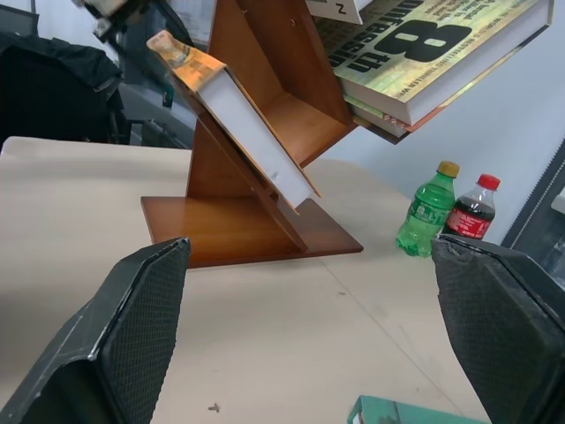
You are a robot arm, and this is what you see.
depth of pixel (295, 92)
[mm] 485 millimeters
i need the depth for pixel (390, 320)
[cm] 39.9 centimeters
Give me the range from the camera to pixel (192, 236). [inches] 17.5 inches
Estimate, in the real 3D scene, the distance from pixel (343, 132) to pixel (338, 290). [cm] 19.4 centimeters
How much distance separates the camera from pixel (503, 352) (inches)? 2.7 inches
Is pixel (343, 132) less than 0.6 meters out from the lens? Yes
